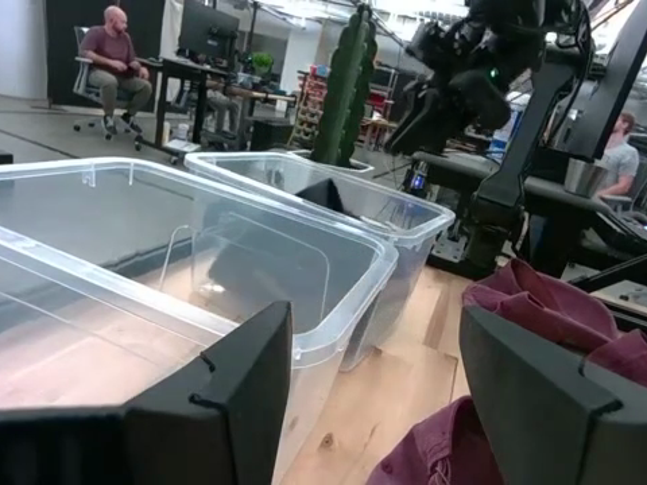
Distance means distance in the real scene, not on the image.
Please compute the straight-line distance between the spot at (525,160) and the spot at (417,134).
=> About 26.9 cm, straight-line.
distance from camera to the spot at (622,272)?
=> 71.8 cm from the camera.
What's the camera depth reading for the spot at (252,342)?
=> The camera is 8.0 cm from the spot at (252,342).
